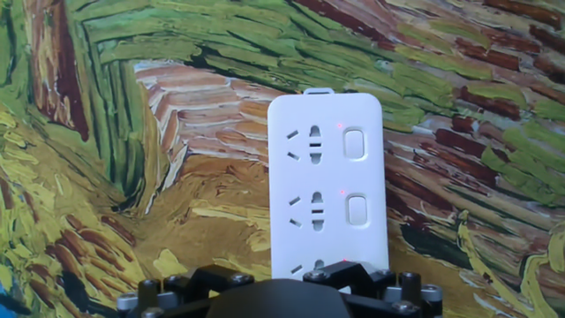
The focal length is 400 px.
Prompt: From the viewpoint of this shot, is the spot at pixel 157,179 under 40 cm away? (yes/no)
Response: Yes.

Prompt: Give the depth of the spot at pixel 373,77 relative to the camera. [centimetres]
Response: 28.2 cm.

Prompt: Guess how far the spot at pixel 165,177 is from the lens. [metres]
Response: 0.277 m.

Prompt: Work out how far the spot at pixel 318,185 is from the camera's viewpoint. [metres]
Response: 0.251 m.

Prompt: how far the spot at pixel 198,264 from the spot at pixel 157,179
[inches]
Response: 2.5 in.

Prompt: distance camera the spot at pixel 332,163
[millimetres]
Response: 252 mm.

